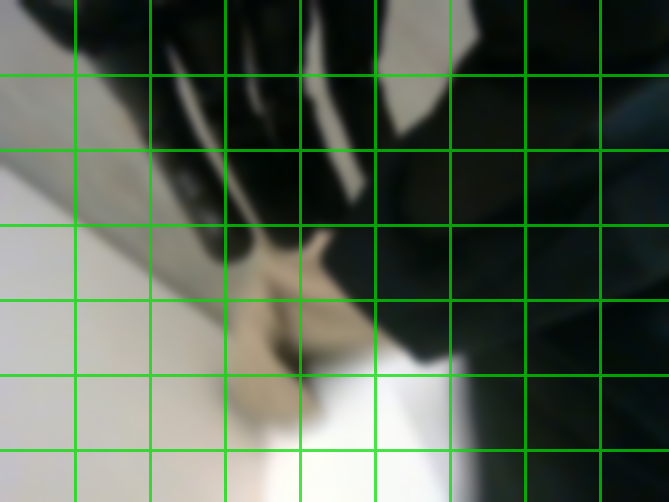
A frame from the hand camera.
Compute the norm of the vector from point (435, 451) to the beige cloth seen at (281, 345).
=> 0.236 meters
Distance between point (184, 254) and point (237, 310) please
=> 0.136 meters
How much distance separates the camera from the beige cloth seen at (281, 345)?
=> 0.492 meters
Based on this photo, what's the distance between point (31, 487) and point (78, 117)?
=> 0.526 meters
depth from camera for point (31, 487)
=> 0.317 meters
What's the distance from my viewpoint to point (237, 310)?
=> 0.744 meters
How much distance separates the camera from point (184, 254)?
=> 0.705 meters
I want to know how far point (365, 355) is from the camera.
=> 0.477 meters
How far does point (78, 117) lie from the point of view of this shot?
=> 0.628 meters
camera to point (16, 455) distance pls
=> 0.328 meters
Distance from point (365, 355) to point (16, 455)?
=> 0.330 meters
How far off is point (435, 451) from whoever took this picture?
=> 0.306 meters
